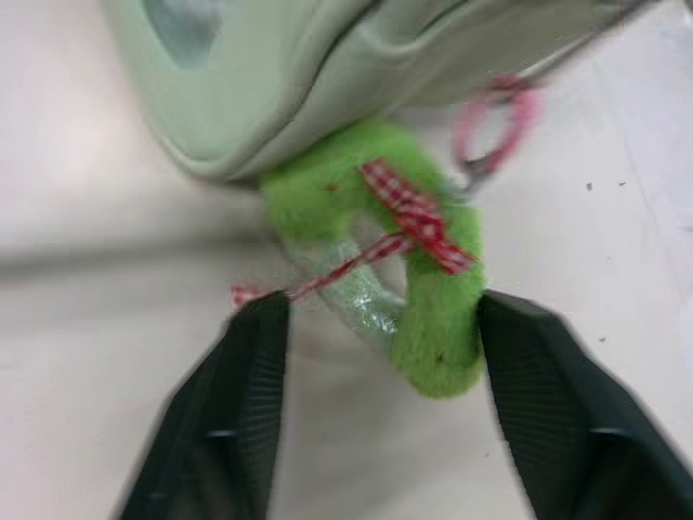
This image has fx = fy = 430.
Input: Is the small lime-green plush keychain at pixel 417,271 or is point 623,410 the farther one from the camera?
Output: the small lime-green plush keychain at pixel 417,271
Input: When you look at this photo, can you tell me which of the two, point 246,334 or point 70,76, is positioned farther away from the camera that took it?
Output: point 70,76
Input: depth of point 178,248
Output: 4.2 inches
Input: Is point 352,106 less than 4 inches out from the lens? Yes or no?
Output: yes
